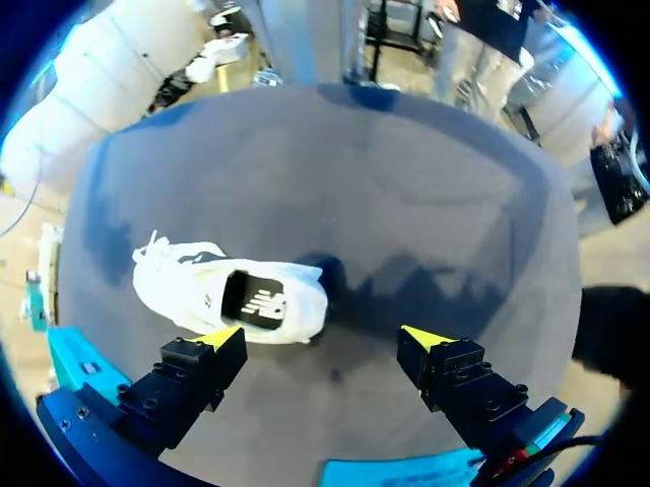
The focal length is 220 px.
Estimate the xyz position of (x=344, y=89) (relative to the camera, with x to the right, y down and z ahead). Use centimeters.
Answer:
(3.9, -28.9, 31.2)

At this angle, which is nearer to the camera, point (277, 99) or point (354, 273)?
point (354, 273)

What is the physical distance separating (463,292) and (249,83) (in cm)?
201.3

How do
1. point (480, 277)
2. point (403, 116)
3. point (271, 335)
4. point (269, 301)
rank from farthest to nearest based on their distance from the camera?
point (403, 116) → point (480, 277) → point (269, 301) → point (271, 335)

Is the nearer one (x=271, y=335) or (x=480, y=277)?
(x=271, y=335)

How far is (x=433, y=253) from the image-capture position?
10.12 inches

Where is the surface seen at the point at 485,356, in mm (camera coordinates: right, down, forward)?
(246, 164, 224)

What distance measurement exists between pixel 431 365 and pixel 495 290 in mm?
274

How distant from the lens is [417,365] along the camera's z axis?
0.080 meters

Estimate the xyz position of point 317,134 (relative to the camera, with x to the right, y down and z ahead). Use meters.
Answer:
(-0.009, -0.175, 0.297)

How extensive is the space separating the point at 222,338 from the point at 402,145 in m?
0.328

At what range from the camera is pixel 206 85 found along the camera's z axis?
4.540 ft

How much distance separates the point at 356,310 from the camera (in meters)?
0.251

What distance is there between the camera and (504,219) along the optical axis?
257 millimetres

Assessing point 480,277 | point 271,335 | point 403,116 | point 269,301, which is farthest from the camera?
point 403,116

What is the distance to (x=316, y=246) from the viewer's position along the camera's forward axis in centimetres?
26.8

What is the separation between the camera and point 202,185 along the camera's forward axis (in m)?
0.296

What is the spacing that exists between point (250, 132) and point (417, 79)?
70.69 inches

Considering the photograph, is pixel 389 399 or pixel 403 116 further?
pixel 403 116

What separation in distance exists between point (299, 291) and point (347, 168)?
193 millimetres

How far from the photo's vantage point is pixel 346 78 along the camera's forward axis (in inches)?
24.42

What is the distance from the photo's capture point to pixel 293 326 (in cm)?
17.2

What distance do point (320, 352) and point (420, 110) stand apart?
421 millimetres
